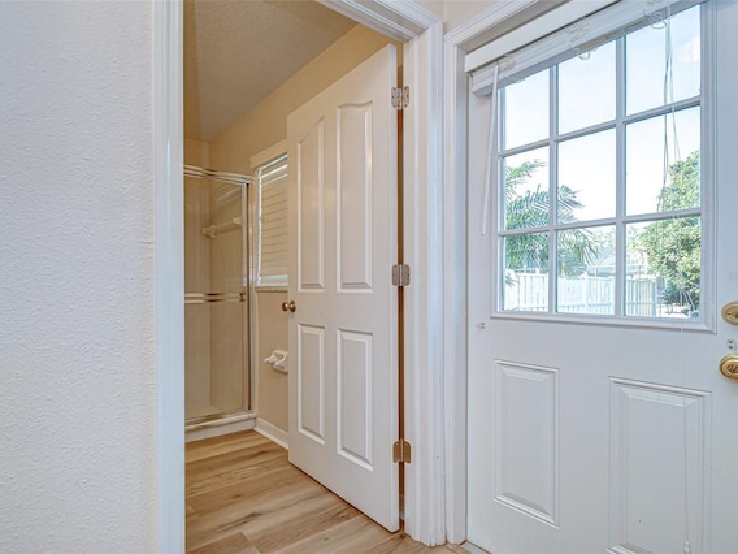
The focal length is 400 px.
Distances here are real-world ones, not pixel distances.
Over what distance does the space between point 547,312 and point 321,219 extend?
3.60ft

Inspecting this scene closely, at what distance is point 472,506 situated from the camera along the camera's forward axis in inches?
59.8

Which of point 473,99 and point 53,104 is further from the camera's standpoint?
point 473,99

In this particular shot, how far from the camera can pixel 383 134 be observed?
162 centimetres

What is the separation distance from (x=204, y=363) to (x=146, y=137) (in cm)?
241

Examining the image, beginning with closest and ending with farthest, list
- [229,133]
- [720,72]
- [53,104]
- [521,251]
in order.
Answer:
1. [53,104]
2. [720,72]
3. [521,251]
4. [229,133]

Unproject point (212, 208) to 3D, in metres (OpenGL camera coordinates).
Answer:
(-1.21, 0.53, -3.05)

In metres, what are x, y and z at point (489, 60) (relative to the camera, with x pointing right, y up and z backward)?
(0.42, 0.75, -1.40)

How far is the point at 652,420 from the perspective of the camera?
1.10 m

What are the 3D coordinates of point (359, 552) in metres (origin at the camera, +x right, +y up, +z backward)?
(-0.04, -1.02, -1.47)

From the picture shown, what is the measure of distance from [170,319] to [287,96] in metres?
2.05

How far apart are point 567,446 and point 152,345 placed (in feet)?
4.07

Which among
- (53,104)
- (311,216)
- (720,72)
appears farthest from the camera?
(311,216)

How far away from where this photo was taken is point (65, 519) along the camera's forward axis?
849 millimetres

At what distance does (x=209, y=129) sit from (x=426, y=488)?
3.17 m

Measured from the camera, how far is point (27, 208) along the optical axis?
31.9 inches

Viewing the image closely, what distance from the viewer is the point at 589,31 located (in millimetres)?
1171

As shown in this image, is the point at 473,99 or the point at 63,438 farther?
the point at 473,99

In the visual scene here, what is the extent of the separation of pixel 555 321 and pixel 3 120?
4.93 feet

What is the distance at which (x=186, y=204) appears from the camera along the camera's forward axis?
2.94 meters

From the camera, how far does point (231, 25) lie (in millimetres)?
1986

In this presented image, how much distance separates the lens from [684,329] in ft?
3.42
